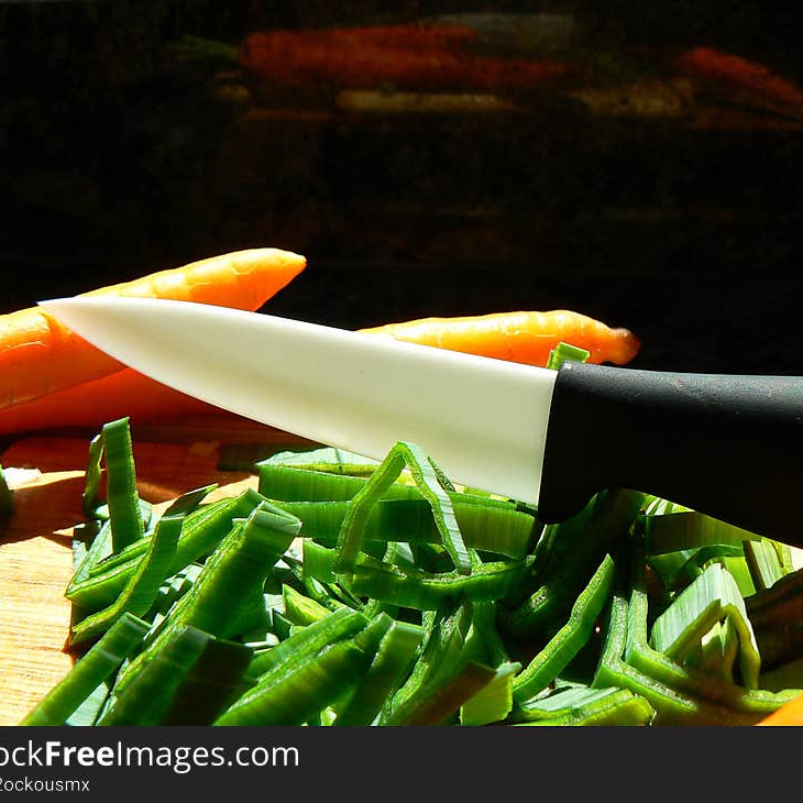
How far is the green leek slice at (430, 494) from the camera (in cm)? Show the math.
Edges: (335, 560), (471, 560)
True size ≈ 2.6 cm
Size in pixels = 471 - 335 = 136 px
Focal length ≈ 1730 px
Distance from the camera = focal length * true size / size in pixels = 1730 * 2.6 / 136 = 33.1 cm
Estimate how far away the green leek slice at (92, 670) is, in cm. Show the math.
Edges: (141, 619), (39, 725)
True size ≈ 2.7 cm
Size in pixels = sqrt((141 - 39)^2 + (725 - 619)^2) = 147 px
Distance from the camera = focal length * true size / size in pixels = 1730 * 2.7 / 147 = 31.8 cm
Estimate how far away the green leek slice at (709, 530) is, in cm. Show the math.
Edges: (645, 549), (760, 538)
True size ≈ 2.4 cm
Size in pixels = sqrt((760 - 645)^2 + (549 - 538)^2) = 116 px
Distance from the camera = focal length * true size / size in pixels = 1730 * 2.4 / 116 = 35.8 cm
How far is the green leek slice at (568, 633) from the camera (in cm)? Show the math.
Edges: (615, 569), (514, 702)
True size ≈ 3.2 cm
Size in pixels = sqrt((615 - 514)^2 + (702 - 569)^2) = 167 px
Distance from the camera = focal length * true size / size in pixels = 1730 * 3.2 / 167 = 33.1 cm
